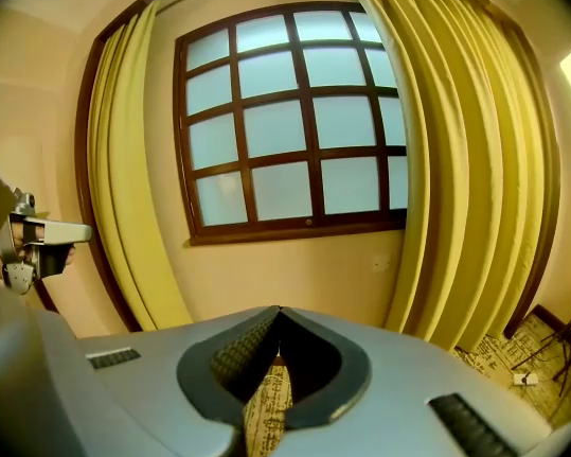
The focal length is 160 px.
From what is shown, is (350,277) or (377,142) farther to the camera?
(350,277)

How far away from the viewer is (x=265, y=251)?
680mm

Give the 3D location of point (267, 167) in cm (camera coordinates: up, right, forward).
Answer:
(24.3, -7.0, 60.1)

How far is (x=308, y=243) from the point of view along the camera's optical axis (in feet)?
2.134

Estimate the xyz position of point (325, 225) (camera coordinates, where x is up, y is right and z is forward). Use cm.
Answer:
(1.2, 16.1, 62.7)

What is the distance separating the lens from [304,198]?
0.622 metres

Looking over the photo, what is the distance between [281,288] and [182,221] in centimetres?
57.1

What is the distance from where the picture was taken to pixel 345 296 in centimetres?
70.7

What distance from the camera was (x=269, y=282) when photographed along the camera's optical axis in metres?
0.720

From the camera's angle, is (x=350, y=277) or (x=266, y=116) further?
(x=350, y=277)

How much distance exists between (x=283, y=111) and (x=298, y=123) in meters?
0.076

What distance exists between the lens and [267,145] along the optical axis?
1.896 feet

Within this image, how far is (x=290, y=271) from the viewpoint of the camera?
695mm

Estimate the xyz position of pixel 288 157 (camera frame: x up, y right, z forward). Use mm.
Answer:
(274, 13, 582)

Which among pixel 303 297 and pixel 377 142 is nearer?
pixel 377 142

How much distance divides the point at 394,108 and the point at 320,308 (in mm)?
948

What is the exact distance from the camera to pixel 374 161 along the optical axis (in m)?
0.553

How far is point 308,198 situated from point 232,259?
1.419 ft

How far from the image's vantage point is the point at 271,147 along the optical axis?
22.80 inches

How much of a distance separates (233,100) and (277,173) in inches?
14.53

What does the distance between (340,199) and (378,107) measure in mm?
412
